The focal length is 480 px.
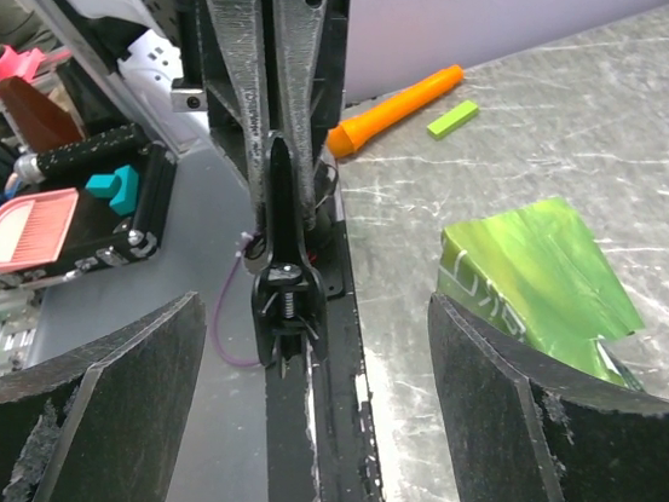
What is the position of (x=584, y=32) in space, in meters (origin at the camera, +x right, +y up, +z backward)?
(0.381, 0.333, -0.714)

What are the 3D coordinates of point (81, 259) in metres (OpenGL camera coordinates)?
(-0.373, -0.012, -0.696)

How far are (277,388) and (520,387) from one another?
1.626 feet

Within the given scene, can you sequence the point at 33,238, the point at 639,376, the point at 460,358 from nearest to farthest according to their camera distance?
the point at 460,358 < the point at 639,376 < the point at 33,238

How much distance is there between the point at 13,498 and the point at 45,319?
777 mm

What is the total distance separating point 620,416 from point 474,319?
6.8 cm

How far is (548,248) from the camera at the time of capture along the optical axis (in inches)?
13.85

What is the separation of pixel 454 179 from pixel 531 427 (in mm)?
592

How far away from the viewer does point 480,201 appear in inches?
23.80

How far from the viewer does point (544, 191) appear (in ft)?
1.912

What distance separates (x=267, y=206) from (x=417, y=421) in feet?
1.281

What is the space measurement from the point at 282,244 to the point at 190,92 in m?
0.097

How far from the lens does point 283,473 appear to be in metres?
0.490

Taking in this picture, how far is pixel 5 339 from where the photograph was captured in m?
0.729

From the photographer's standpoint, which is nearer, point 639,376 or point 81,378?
point 81,378

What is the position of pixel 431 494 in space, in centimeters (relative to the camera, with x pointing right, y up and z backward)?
(9.0, -22.7, -44.5)

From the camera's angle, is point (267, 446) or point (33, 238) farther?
point (33, 238)

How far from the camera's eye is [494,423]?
0.088m

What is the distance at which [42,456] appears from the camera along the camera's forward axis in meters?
0.067

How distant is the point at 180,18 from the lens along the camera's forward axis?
191 millimetres

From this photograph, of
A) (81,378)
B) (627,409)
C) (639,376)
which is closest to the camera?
(627,409)

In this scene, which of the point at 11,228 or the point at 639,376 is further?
the point at 11,228

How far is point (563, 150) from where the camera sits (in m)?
0.608
